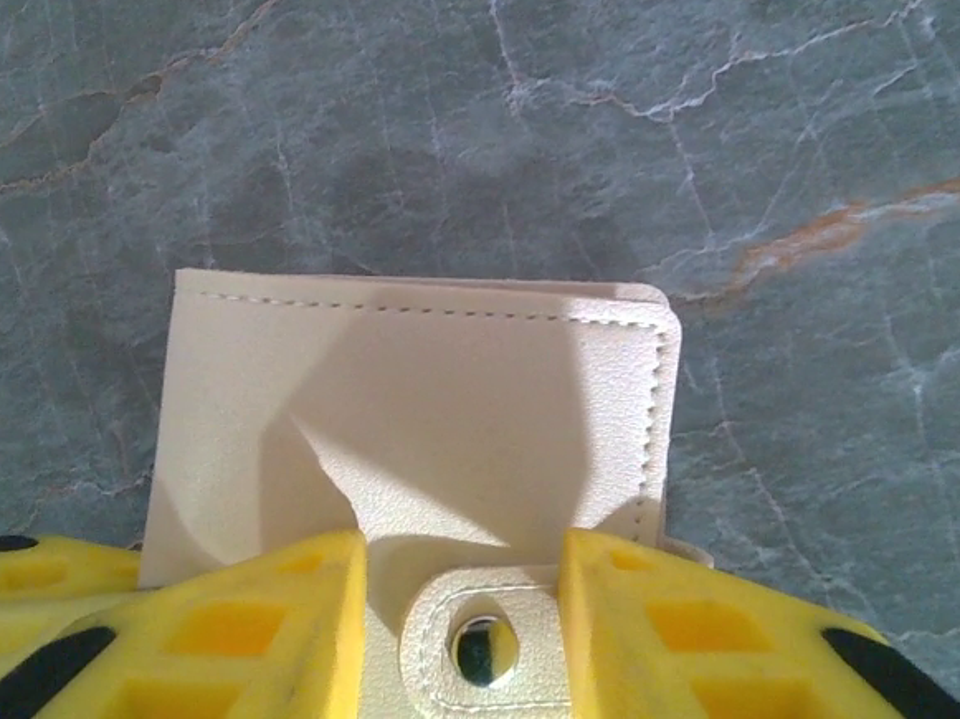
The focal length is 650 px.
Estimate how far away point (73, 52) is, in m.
0.154
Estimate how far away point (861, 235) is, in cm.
9.8
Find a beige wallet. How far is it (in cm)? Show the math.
Location: (460, 420)
Endpoints: (152, 490), (660, 506)
Apparent span = √((660 - 152)² + (506 - 490)²) = 508 px
Real span ≈ 7.7 cm
Distance = focal length · real span / apparent span = 650 · 7.7 / 508 = 9.9 cm
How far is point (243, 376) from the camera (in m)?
0.098
